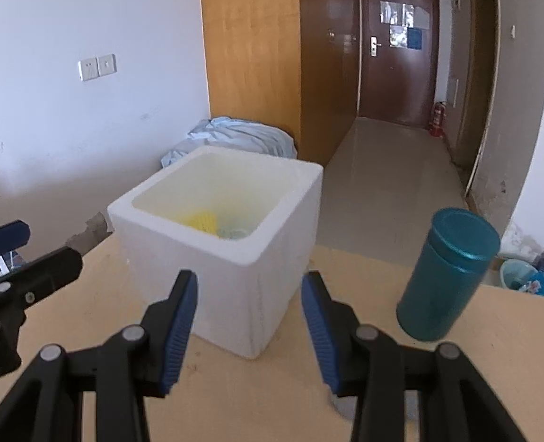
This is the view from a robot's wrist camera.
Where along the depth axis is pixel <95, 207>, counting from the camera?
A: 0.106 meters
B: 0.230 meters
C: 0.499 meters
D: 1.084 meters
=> D
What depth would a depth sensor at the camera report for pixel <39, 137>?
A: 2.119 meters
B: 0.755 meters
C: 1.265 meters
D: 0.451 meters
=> B
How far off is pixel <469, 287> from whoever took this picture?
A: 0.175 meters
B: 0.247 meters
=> B
